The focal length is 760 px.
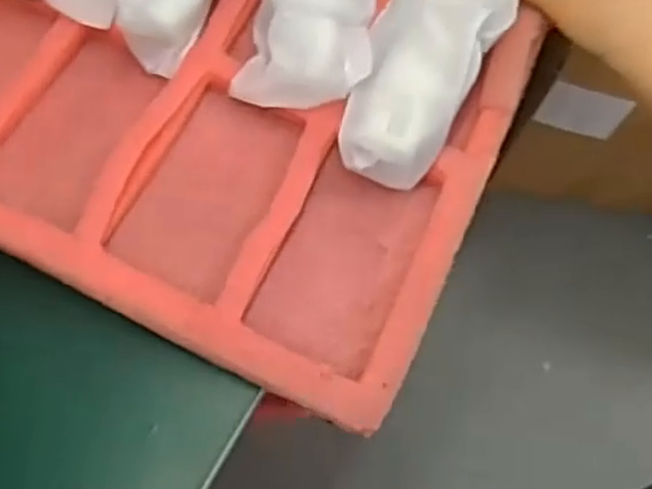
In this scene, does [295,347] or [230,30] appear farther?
[230,30]

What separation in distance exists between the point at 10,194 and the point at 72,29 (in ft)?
0.412

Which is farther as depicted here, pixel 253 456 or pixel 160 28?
pixel 253 456

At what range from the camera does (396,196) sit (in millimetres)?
472

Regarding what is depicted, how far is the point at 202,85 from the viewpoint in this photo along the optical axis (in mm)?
475

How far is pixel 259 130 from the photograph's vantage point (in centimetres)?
48.4

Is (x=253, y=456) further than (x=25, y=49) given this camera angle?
Yes

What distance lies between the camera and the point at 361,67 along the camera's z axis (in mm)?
451

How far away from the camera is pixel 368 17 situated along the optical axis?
1.560 feet

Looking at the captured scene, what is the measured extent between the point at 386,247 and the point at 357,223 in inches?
0.88

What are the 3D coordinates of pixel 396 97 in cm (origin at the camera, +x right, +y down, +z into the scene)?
(4.0, -8.7, 44.7)

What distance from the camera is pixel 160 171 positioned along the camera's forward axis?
0.463 metres

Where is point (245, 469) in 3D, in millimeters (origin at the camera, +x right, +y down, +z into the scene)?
(-122, 332, 1155)

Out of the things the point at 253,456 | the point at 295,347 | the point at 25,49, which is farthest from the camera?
the point at 253,456

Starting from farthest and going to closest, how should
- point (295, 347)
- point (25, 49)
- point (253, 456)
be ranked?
point (253, 456)
point (25, 49)
point (295, 347)

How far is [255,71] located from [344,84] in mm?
61

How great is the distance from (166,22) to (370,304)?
21.0cm

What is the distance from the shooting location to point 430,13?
17.61 inches

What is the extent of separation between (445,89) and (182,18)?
0.166 m

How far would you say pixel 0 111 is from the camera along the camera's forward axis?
0.452 m

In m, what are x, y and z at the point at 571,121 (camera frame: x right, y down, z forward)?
(0.310, -0.159, 0.997)

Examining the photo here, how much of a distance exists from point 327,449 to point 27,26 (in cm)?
84.0

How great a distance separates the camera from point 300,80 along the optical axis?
45.6 cm
